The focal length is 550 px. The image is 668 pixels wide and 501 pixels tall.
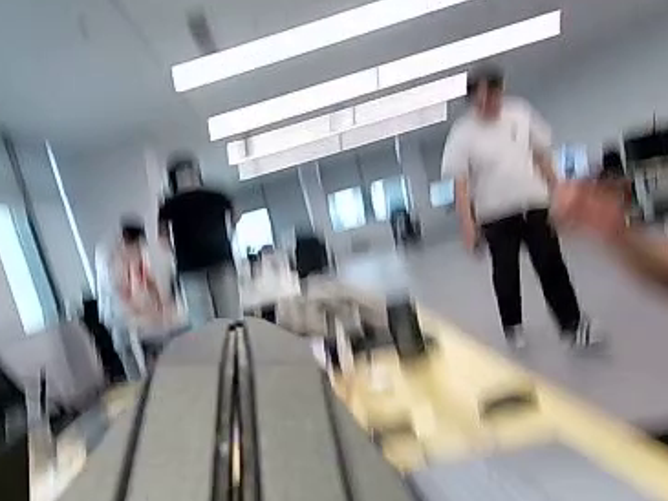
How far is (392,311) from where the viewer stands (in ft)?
4.91

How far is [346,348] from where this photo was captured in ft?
5.03

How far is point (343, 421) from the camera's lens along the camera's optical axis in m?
0.07

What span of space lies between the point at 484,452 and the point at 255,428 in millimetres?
903

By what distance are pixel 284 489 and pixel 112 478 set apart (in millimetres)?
20

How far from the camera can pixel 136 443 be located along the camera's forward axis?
2.50 inches

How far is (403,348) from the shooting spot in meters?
1.50

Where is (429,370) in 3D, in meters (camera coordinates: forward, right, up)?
(1.400, 0.229, -0.296)

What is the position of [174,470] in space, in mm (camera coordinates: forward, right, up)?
(61, -18, -26)

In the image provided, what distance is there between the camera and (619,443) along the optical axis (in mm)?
856

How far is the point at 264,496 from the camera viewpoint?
6.1cm

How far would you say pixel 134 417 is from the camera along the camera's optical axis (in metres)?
0.07

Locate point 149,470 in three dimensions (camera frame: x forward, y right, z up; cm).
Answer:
(6.1, -2.1, -2.6)

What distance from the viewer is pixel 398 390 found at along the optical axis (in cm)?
129.4
